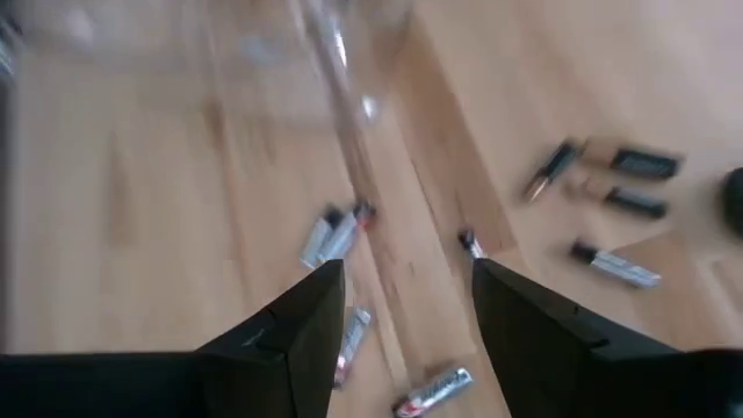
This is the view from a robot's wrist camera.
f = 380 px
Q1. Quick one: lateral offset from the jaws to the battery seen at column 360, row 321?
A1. 2.2 cm left

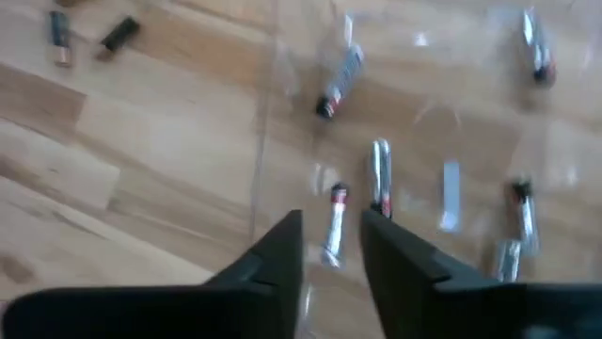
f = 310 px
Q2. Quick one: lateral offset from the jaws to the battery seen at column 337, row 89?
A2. 1.0 cm right

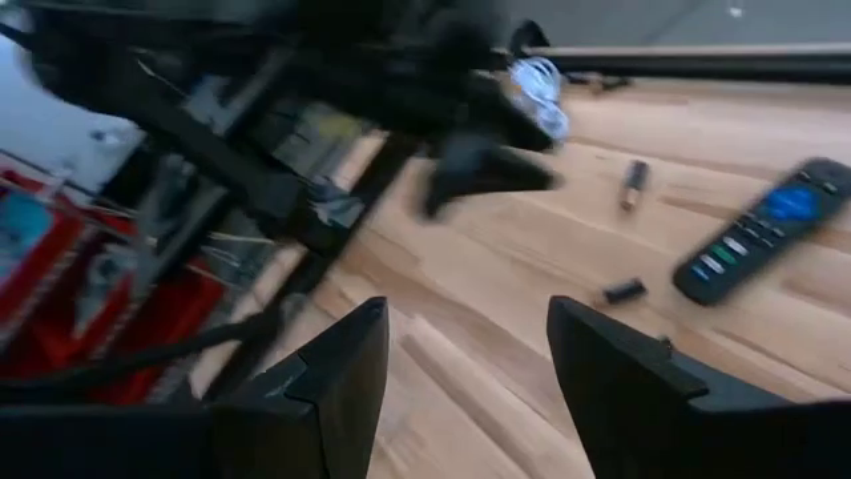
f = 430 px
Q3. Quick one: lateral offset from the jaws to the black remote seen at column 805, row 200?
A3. 25.9 cm right

